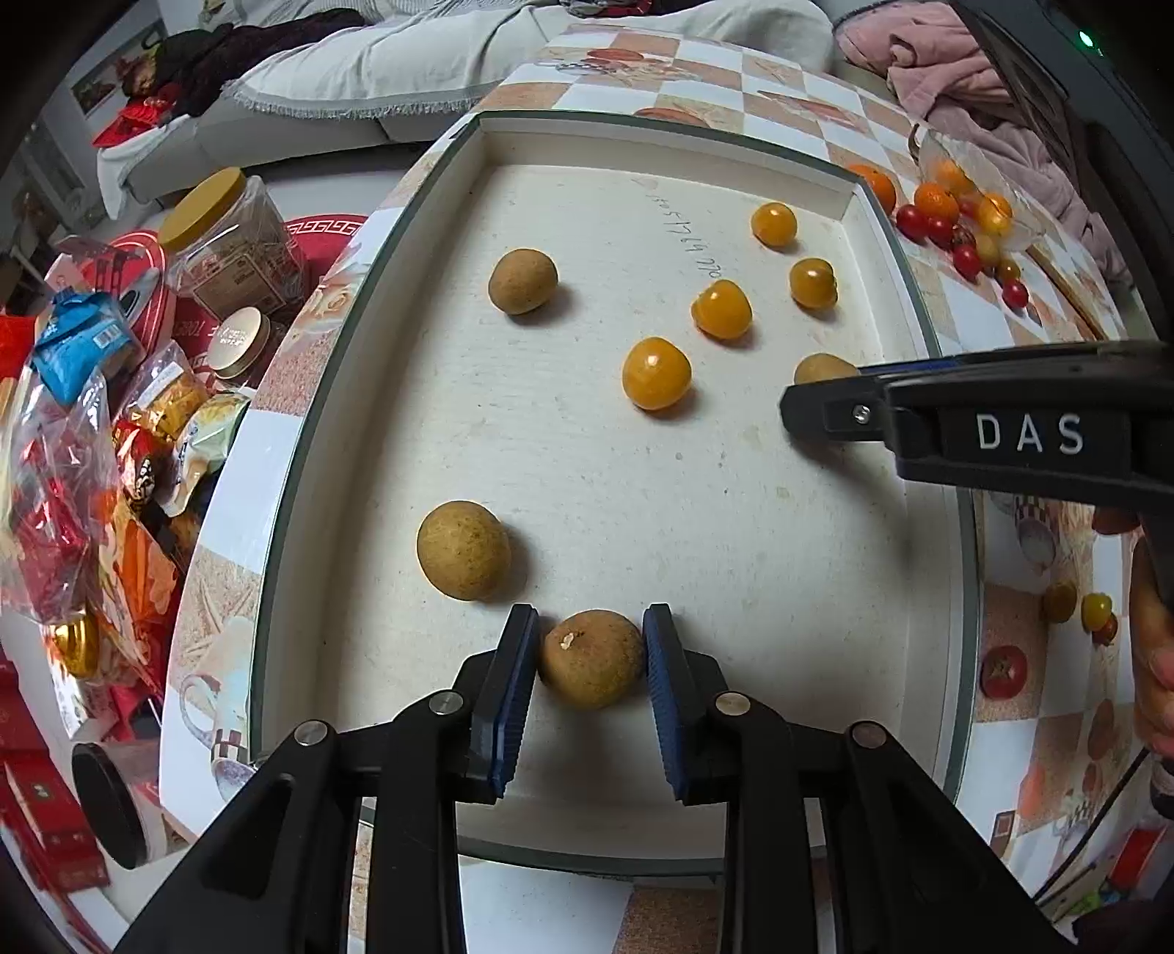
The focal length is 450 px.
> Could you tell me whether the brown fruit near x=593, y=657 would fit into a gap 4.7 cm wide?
yes
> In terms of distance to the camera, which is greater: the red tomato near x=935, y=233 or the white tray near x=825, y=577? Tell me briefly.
The red tomato, I'd say.
